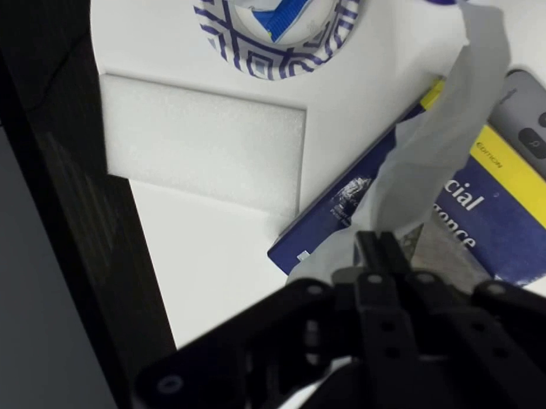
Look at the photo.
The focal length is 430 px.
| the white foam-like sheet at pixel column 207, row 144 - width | 11 centimeters. |
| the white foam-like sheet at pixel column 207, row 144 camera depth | 46 centimeters. |
